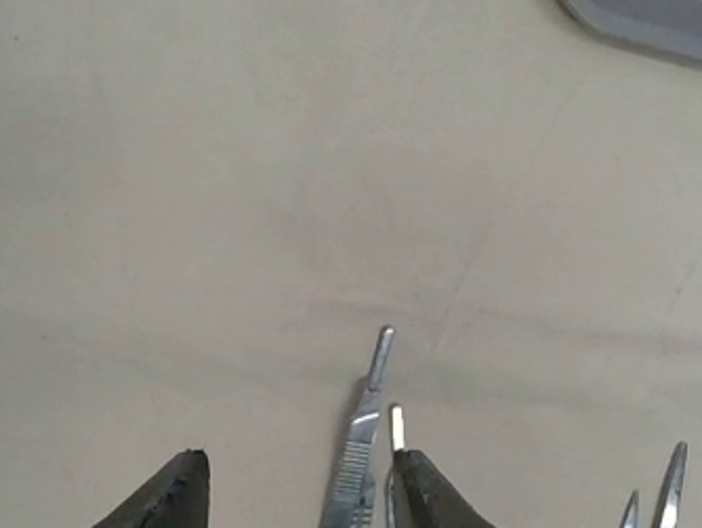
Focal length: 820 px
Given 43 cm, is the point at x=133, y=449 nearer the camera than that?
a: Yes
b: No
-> a
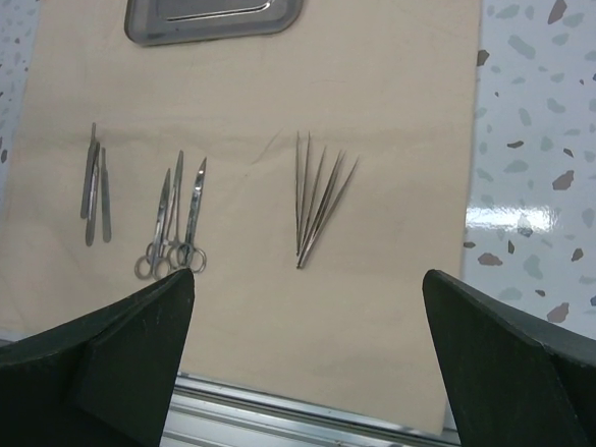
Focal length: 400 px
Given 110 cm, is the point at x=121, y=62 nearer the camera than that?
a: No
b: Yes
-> b
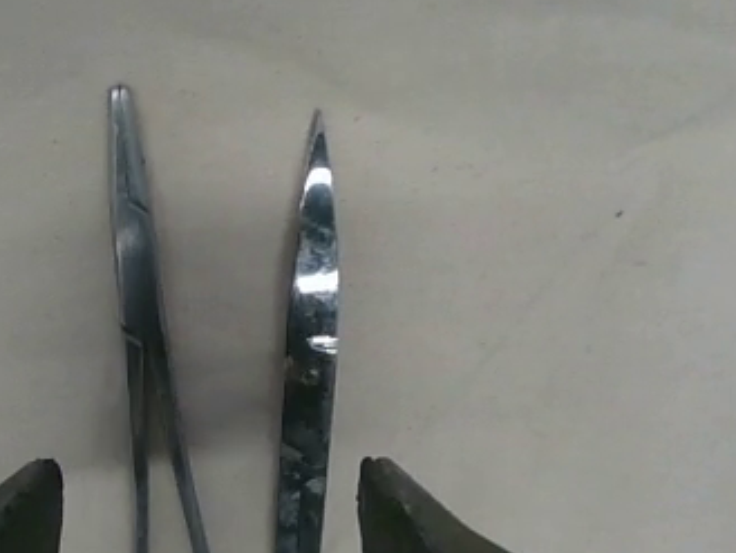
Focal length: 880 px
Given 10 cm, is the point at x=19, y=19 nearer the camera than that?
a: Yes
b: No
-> b
